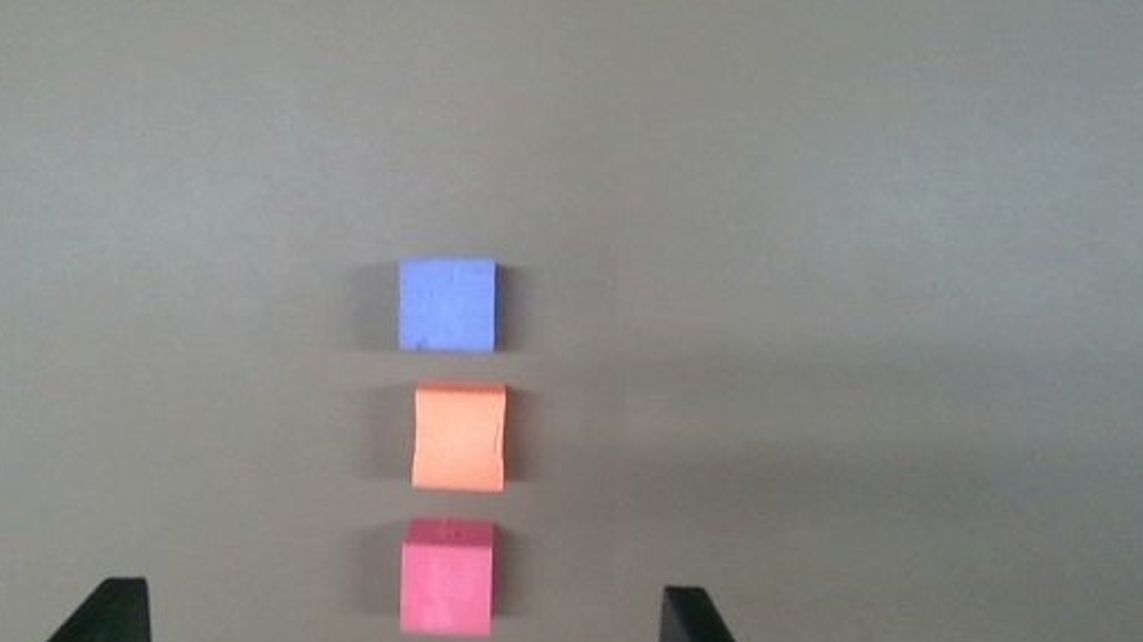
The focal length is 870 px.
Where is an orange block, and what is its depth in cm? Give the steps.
Pixel: (457, 414)
Endpoints: (458, 488), (460, 385)
Span in the image = √((460 - 458)² + (488 - 385)²) = 103 px
Actual span ≈ 6.8 cm
Distance = focal length · actual span / span in the image = 870 · 6.8 / 103 = 57.4 cm
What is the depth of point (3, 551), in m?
0.639
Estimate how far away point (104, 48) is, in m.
0.620
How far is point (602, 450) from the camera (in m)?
0.623
